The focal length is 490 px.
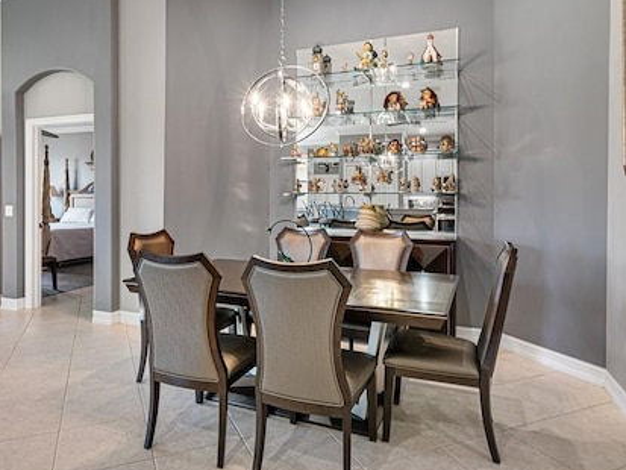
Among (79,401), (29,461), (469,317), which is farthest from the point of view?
(469,317)

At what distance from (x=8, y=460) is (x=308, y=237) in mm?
2475

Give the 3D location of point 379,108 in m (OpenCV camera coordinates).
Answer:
(0.60, -1.17, 4.62)

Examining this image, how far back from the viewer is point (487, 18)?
14.1 ft

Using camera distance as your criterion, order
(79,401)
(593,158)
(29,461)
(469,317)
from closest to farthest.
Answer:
(29,461) < (79,401) < (593,158) < (469,317)

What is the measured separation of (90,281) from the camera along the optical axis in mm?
6836

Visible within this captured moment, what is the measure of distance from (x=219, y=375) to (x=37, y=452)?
99 cm

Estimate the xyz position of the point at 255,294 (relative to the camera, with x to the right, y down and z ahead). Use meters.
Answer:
(-0.25, 0.26, 2.09)

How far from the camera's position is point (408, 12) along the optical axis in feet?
14.8

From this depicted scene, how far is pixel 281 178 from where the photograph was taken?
16.1ft

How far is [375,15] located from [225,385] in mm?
3726

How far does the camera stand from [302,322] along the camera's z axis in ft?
6.66

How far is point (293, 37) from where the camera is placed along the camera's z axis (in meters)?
4.86

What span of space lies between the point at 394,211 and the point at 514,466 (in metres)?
2.58

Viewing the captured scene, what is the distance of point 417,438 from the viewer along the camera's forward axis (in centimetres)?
259

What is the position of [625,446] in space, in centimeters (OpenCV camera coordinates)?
(155, 106, 264)

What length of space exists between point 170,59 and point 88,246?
4774 mm

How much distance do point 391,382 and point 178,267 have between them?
1.22 meters

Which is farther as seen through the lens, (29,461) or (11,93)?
(11,93)

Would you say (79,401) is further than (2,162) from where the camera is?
No

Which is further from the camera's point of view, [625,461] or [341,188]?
[341,188]

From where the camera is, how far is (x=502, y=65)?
4.20 meters

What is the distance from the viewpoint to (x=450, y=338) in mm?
2807
